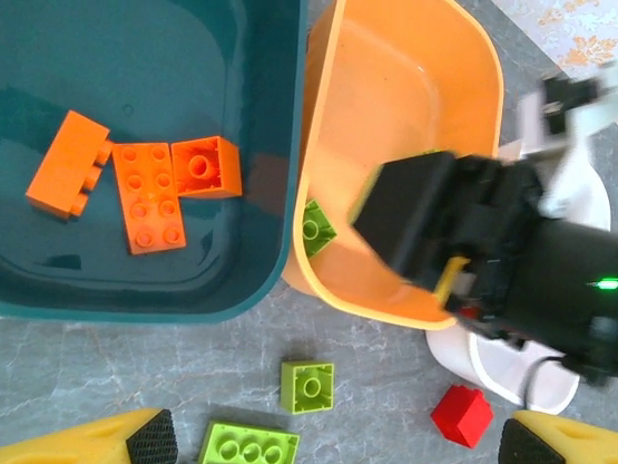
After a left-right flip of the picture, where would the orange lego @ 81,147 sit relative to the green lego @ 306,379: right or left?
right
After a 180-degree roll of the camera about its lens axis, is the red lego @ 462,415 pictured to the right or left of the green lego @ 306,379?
left
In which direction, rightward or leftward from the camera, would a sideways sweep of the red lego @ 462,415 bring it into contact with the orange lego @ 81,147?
leftward
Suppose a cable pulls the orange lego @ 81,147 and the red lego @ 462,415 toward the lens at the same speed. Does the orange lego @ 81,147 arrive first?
yes
